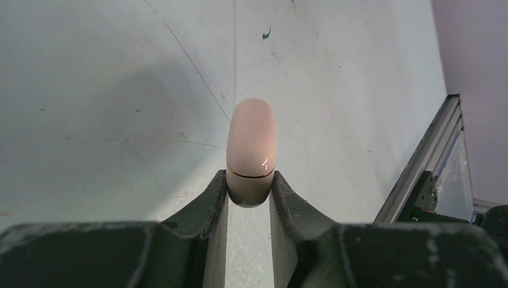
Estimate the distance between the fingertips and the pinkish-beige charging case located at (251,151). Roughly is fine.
From the fingertips, the distance to the pinkish-beige charging case located at (251,151) comes to 46 millimeters.

